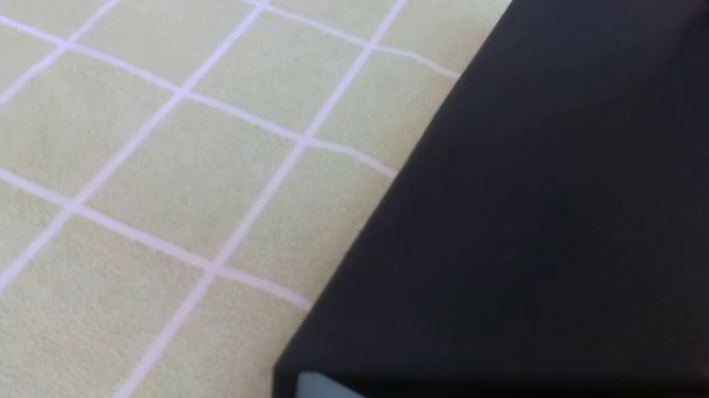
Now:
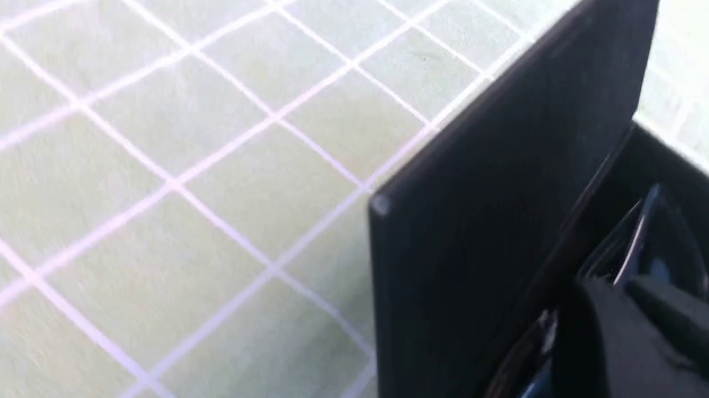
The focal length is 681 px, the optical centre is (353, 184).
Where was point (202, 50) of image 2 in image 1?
[81, 43]
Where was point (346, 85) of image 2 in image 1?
[260, 31]
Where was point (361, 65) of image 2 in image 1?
[273, 3]
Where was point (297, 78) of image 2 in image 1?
[200, 40]
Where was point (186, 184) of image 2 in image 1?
[87, 202]
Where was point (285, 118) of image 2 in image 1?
[194, 90]
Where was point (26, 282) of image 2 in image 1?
out of view
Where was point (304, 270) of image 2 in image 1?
[251, 259]
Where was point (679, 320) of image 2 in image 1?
on the gripper
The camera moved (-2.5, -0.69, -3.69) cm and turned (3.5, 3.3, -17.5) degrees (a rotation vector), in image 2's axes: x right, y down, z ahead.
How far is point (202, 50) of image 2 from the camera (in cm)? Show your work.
In image 1: (81, 43)
Lens distortion: small
Without the rotation = (81, 43) rotated by (-3.5, -3.3, 17.5) degrees = (89, 1)
Disparity in x = 89 - 202 = -113 px
Pixels from centre = 89 - 353 = -264 px
Depth = (focal length * move right - pixels from centre * move ahead) / disparity = (681 * (-2.5) - (-264) * (-3.69)) / (-113) = (-1702.5 - 974.16) / (-113) = -2676.66 / (-113) = 23.7 cm
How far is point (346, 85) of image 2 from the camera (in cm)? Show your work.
In image 1: (260, 31)
Lens distortion: small
Without the rotation = (260, 31) rotated by (-3.5, -3.3, 17.5) degrees = (266, 46)
Disparity in x = 266 - 346 = -80 px
Pixels from centre = 266 - 353 = -87 px
Depth = (focal length * move right - pixels from centre * move ahead) / disparity = (681 * (-2.5) - (-87) * (-3.69)) / (-80) = (-1702.5 - 321.03) / (-80) = -2023.53 / (-80) = 25.3 cm
